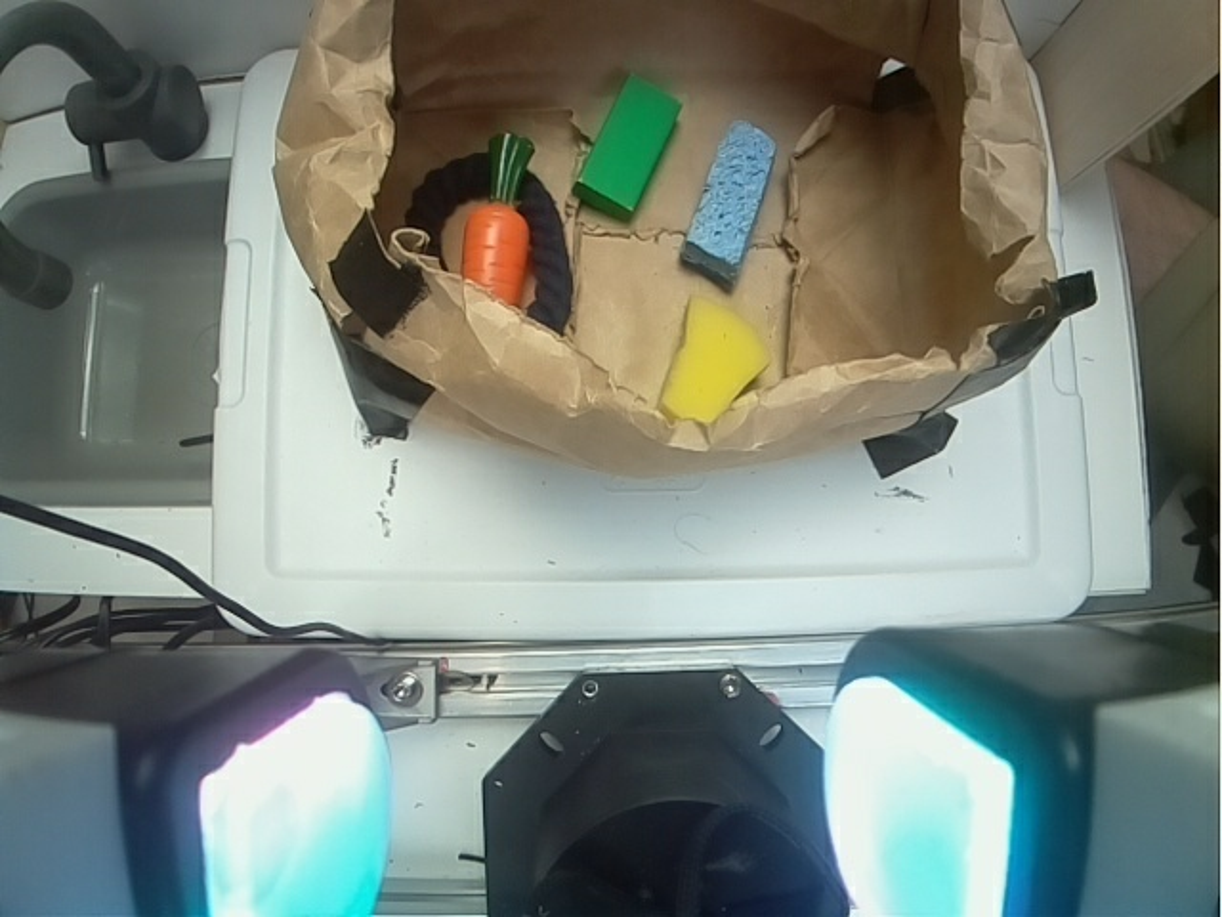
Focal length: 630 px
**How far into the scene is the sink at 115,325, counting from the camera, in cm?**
Roughly 37.2 centimeters from the viewpoint.

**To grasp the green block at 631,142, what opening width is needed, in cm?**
That'd be about 3.0 centimeters.

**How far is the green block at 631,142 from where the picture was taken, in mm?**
I'd say 283 millimeters.

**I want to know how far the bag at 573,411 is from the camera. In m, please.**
The depth is 0.170 meters.

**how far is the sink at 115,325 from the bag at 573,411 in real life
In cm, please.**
Straight line: 35.8 centimeters.

